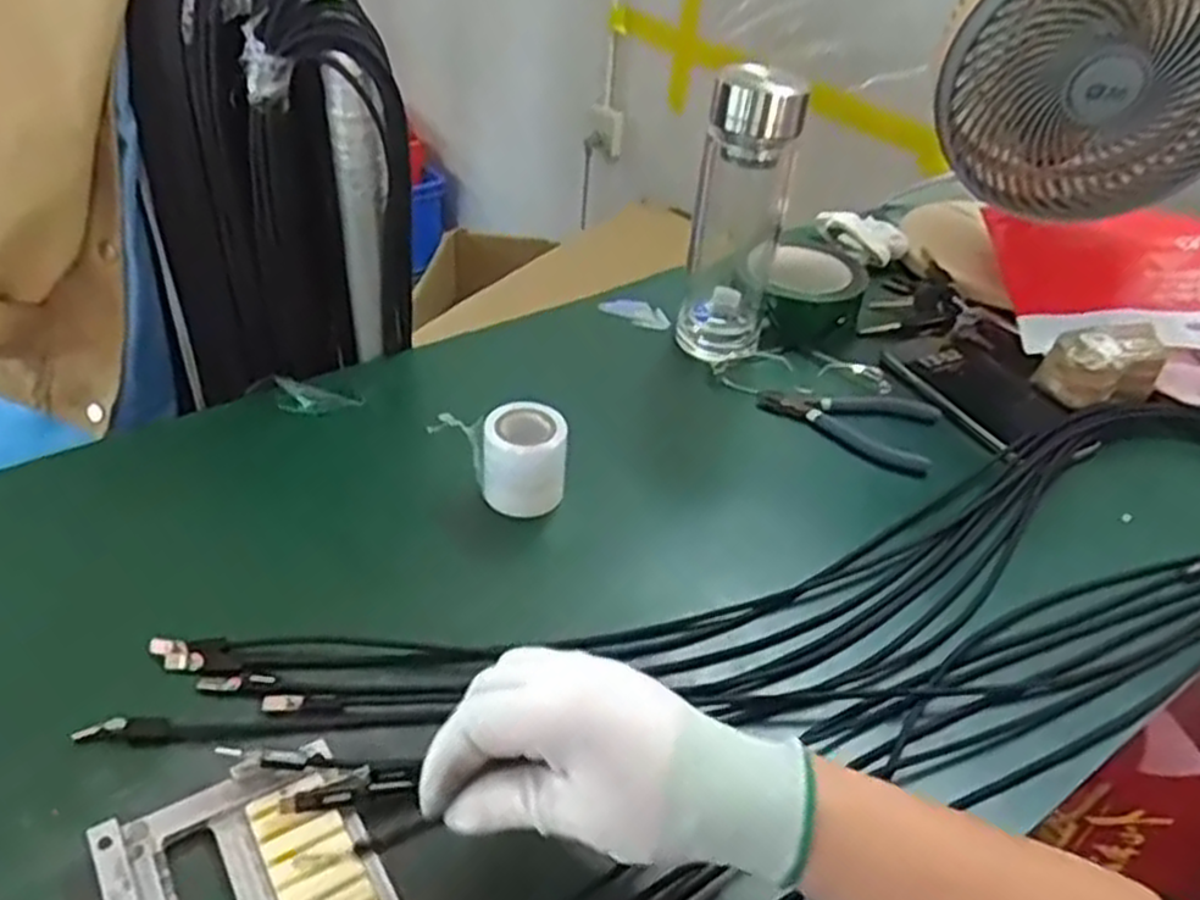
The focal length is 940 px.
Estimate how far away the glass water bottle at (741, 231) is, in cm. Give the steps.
Opposite edges: (768, 66), (708, 363)
True size across the line of sight ≈ 22.4 cm
Size in the image = √((768 - 708)² + (363 - 66)²) = 303 px
Depth = focal length × true size / size in the image = 940 × 22.4 / 303 = 69.5 cm
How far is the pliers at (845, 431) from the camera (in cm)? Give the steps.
Opposite edges: (757, 395), (930, 469)
True size across the line of sight ≈ 13.7 cm
Size in the image = √((930 - 757)² + (469 - 395)²) = 188 px
Depth = focal length × true size / size in the image = 940 × 13.7 / 188 = 68.5 cm
